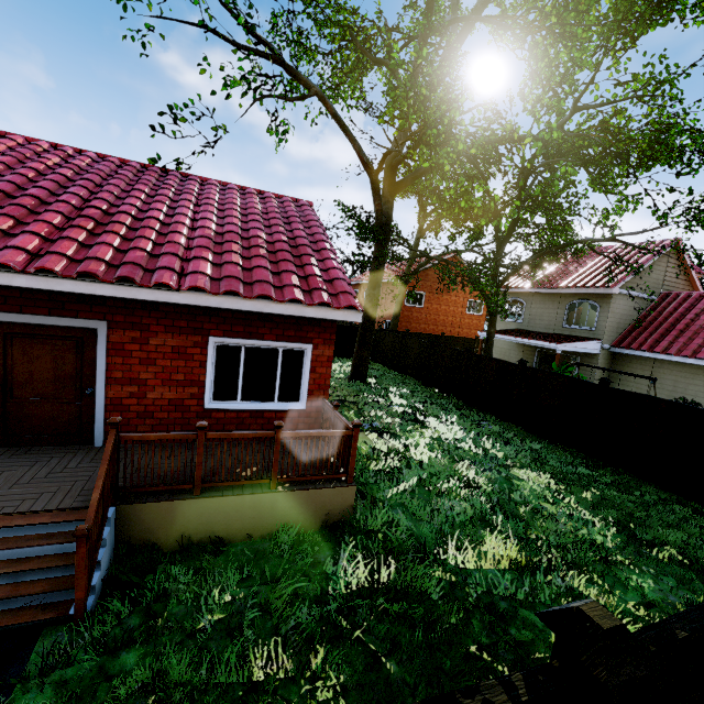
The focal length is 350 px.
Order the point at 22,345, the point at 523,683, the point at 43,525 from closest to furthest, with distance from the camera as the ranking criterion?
the point at 523,683
the point at 43,525
the point at 22,345

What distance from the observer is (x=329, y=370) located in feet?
25.1

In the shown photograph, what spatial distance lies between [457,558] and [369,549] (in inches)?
54.7

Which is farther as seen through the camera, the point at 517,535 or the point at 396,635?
the point at 517,535

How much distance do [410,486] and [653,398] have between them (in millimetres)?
7024

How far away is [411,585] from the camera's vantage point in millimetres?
4773

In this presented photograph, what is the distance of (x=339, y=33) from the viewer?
1650 cm

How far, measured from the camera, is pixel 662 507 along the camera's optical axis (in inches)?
314

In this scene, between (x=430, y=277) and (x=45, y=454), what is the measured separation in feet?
102

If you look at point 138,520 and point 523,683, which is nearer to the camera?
point 523,683

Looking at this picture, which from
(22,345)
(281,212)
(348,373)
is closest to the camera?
(22,345)

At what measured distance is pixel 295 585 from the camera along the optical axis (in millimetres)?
4281

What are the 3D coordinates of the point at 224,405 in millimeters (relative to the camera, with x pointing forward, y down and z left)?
(6945, 1053, 2507)

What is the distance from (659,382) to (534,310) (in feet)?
25.7

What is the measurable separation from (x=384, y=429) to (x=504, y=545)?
552 centimetres

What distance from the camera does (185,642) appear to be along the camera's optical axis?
3762 mm

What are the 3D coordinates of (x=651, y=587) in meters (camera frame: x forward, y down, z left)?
(5.49, 3.68, -4.68)

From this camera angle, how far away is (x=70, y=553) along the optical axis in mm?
4234

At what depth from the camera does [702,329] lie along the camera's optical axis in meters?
16.7

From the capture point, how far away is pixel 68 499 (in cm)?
469

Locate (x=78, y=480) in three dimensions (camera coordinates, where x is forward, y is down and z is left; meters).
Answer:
(5.16, 1.88, 4.01)

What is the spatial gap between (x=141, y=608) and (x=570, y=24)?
1974cm

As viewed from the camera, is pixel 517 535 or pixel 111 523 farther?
pixel 517 535
